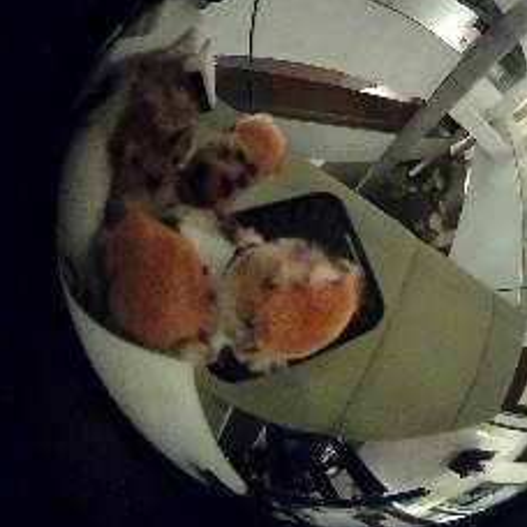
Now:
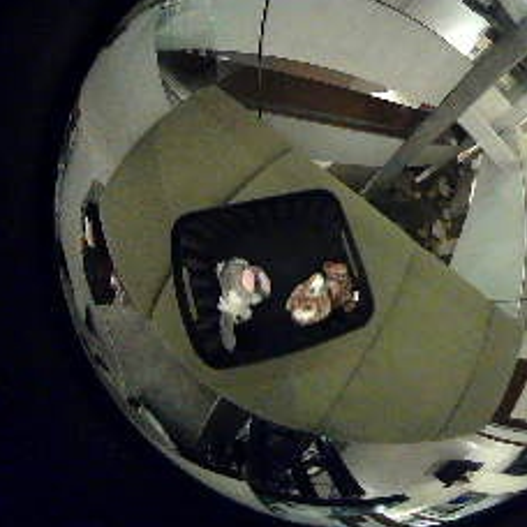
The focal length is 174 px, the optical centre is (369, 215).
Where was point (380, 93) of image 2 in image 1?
[370, 89]
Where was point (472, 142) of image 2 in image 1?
[465, 133]
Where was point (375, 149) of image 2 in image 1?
[368, 145]
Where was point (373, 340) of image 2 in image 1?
[382, 340]
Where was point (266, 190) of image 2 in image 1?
[268, 196]
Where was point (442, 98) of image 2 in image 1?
[433, 91]
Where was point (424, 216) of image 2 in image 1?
[420, 209]
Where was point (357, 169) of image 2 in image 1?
[351, 167]
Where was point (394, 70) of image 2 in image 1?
[383, 65]
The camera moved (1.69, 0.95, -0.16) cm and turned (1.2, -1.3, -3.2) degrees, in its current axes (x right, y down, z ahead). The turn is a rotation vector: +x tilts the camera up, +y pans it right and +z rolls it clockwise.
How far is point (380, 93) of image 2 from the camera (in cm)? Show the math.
Same point in image 1: (370, 89)
Lens distortion: too large to triangulate
Depth by eye ~ 378.8 cm
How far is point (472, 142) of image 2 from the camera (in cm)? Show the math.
Same point in image 1: (465, 133)
Lens distortion: too large to triangulate
Depth by eye ~ 512.6 cm
